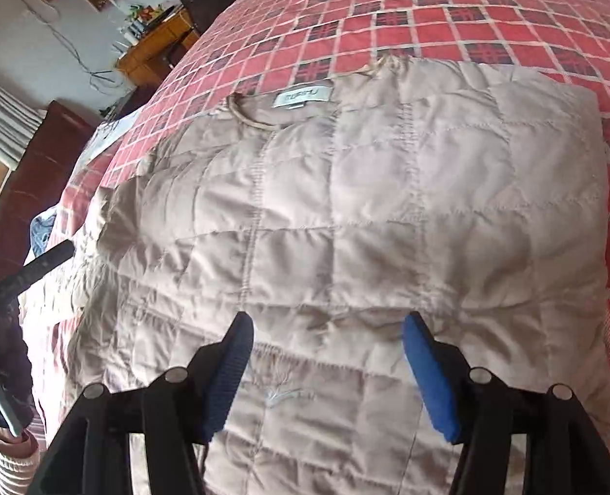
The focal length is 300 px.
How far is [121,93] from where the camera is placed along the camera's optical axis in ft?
7.52

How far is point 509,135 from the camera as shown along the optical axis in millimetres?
131

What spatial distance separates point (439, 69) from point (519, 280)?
7.06 inches

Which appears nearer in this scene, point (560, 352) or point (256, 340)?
point (560, 352)

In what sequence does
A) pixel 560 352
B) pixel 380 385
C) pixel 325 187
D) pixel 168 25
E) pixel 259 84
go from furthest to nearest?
pixel 168 25 → pixel 259 84 → pixel 325 187 → pixel 380 385 → pixel 560 352

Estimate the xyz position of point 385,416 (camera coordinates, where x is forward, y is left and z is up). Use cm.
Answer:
(12.6, -3.8, -8.3)

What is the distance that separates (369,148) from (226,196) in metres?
0.12

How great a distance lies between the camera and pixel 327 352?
148mm

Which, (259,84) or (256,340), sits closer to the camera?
(256,340)

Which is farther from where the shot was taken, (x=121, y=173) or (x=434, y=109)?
(x=121, y=173)

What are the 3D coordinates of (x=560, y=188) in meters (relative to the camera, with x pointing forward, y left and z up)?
(0.113, -0.134, 0.031)

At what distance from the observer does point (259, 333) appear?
171 mm

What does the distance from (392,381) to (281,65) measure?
35.4cm

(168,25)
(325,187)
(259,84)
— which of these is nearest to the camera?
(325,187)

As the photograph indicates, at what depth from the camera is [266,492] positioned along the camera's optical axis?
0.13 metres

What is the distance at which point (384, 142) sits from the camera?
0.17 m

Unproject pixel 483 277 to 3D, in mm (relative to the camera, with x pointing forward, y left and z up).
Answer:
(124, -84, -15)

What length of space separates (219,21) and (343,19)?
0.49 m

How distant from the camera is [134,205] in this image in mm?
294

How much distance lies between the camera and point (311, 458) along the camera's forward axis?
13.4 cm

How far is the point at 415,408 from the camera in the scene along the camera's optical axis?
122 mm

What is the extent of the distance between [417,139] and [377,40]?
199 millimetres

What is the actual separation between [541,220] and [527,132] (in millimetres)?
54
